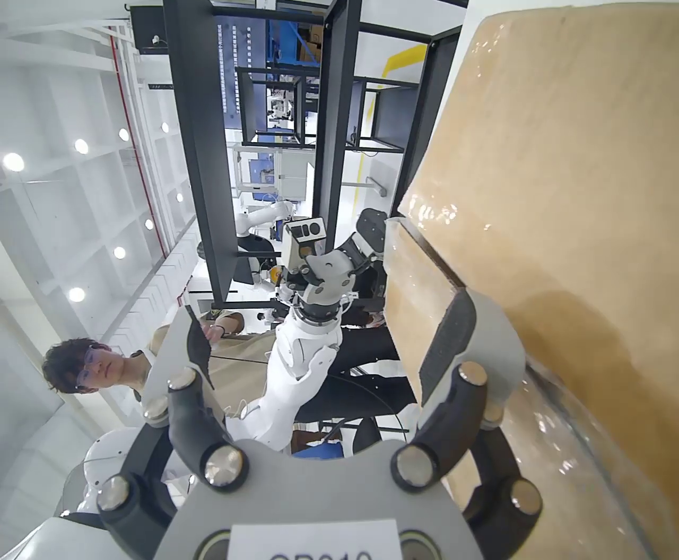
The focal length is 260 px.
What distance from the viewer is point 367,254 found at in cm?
30.8

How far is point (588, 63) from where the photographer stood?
0.262 feet

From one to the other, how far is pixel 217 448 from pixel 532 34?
7.48 inches

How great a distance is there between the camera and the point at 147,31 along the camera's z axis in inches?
110.71

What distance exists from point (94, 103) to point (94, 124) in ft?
1.08

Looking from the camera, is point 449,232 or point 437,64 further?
point 437,64

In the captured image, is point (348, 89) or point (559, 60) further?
point (348, 89)

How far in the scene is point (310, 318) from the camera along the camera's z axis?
0.36 meters

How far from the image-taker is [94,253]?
3859 mm

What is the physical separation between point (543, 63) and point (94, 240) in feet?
18.12

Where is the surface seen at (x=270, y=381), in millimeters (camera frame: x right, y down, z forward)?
(-126, 191, 478)

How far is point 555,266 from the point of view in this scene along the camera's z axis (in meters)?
0.10

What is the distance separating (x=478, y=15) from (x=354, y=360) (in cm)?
92.1

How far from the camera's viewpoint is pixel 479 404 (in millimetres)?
66

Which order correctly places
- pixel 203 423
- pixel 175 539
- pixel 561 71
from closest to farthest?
pixel 175 539
pixel 203 423
pixel 561 71

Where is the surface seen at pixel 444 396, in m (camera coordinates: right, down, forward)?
(0.028, 0.032, 0.069)

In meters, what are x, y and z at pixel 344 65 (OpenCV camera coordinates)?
(0.012, -0.438, 0.505)

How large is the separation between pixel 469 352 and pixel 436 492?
0.122 feet

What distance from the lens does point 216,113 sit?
698 millimetres

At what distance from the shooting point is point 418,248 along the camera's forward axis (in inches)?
7.07

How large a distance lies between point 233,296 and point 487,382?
1494 millimetres

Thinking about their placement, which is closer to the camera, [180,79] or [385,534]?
[385,534]

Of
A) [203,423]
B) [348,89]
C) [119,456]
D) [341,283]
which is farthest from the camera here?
[348,89]
